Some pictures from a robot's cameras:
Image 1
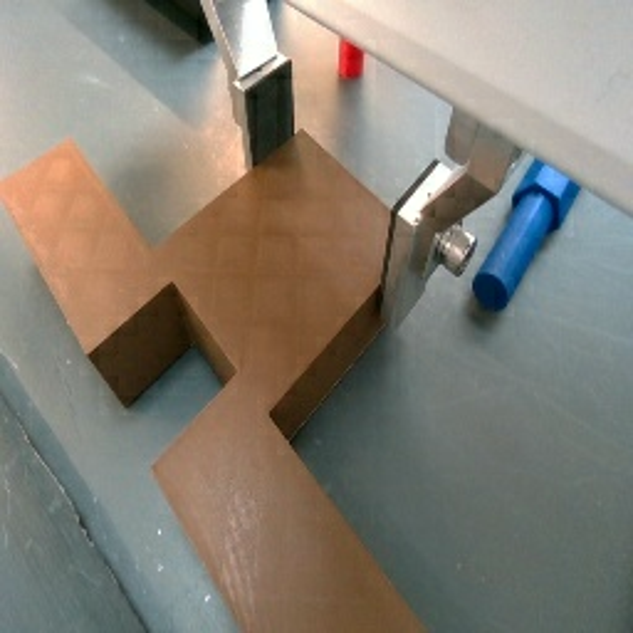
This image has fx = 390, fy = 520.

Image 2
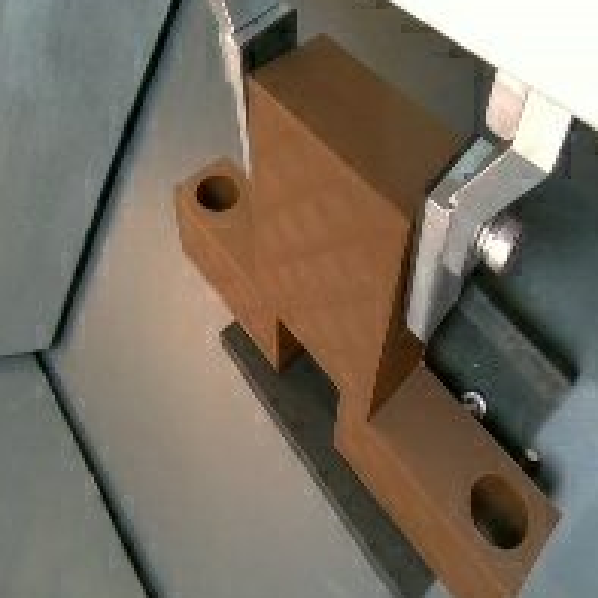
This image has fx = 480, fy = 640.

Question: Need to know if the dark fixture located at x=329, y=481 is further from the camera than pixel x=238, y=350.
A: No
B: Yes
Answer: A

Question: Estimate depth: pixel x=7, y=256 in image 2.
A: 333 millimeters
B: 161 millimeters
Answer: A

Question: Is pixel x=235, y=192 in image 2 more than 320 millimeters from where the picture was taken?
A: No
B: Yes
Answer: A

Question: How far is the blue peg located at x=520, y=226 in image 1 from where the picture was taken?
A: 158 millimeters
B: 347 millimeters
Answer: A

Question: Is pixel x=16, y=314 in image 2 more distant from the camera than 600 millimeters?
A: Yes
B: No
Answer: B

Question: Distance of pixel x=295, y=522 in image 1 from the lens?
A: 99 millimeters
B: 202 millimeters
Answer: A

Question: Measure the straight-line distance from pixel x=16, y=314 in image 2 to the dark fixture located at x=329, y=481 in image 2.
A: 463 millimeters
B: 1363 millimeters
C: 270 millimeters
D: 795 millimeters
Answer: C

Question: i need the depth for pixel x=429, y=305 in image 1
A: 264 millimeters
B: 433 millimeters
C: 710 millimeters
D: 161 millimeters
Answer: D

